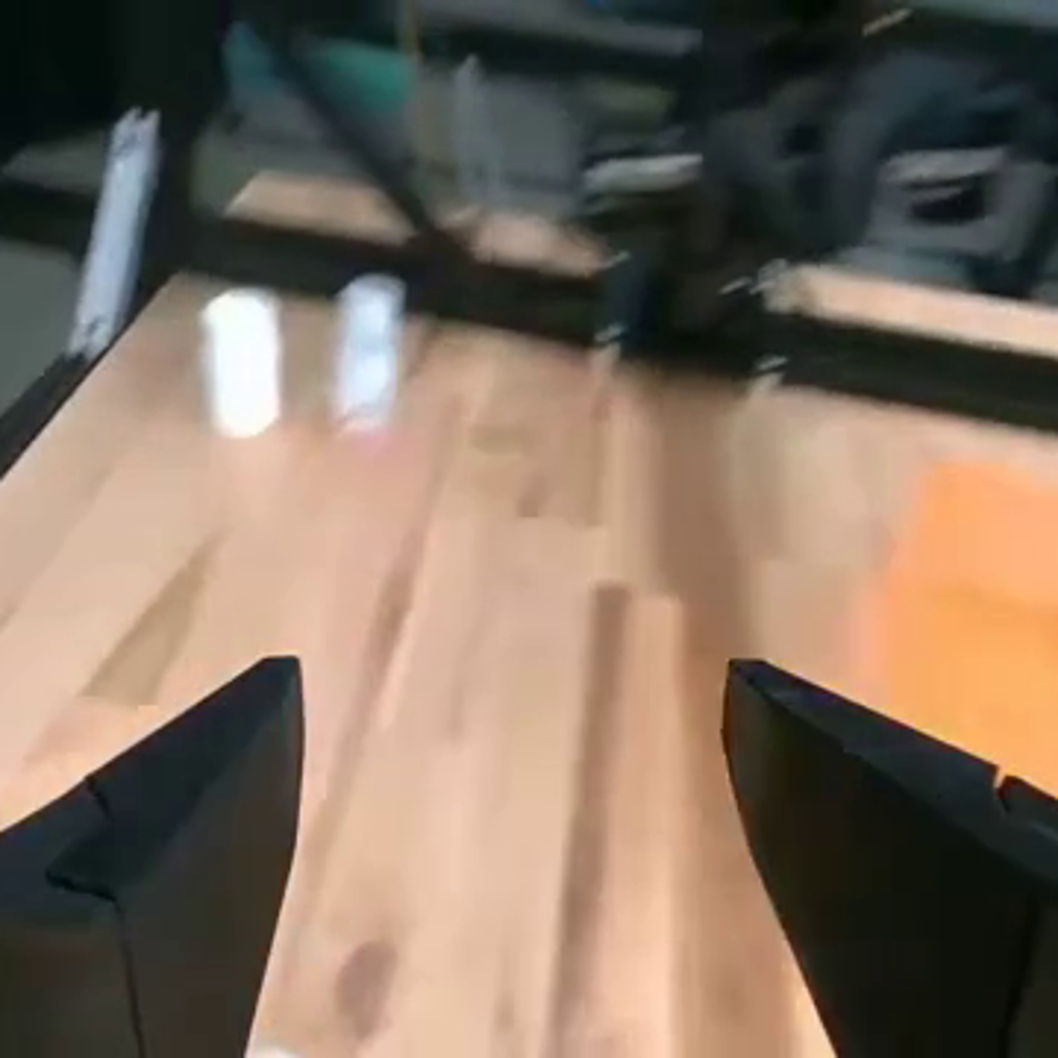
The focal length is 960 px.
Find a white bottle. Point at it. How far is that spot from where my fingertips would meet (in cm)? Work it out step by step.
Where the fingertips would meet: pixel (528, 693), depth ≈ 10.9 cm
White bottle: pixel (371, 295), depth ≈ 56.2 cm
Forward = object depth - fingertip depth = 56.2 - 10.9 = 45.3 cm
Right of the fingertips ≈ -4.8 cm
Down from the fingertips ≈ -15.8 cm
Distance = √(forward² + right² + down²) = √(45.3² + (-4.8)² + (-15.8)²) = 48.2 cm
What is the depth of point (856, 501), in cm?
56.2
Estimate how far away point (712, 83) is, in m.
0.414
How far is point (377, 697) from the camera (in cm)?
42.2
